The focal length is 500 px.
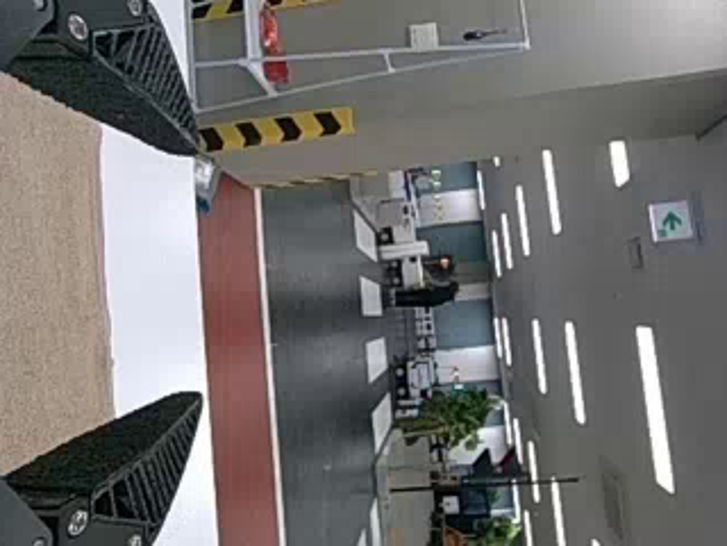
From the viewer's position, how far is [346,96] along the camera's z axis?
2252 mm

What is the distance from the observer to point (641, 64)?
6.635ft

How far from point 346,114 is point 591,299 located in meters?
3.94

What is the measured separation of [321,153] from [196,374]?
209.1 cm

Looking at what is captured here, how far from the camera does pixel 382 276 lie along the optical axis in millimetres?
9267

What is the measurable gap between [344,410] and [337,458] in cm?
57.7

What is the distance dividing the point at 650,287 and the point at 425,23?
265.6cm

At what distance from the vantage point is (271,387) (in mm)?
3332

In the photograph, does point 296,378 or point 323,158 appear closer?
point 323,158

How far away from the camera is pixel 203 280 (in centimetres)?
254.2

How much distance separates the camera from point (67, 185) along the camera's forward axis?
0.40 m

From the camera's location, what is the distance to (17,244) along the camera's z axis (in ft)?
1.13

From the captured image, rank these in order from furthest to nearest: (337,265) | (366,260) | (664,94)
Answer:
(366,260) → (337,265) → (664,94)

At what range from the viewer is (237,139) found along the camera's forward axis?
2.38 m

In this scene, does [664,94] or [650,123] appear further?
[650,123]

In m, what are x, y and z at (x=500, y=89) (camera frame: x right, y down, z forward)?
(0.604, -0.805, 2.127)

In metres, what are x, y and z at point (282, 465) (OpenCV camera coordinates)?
(-0.541, 1.296, 3.367)
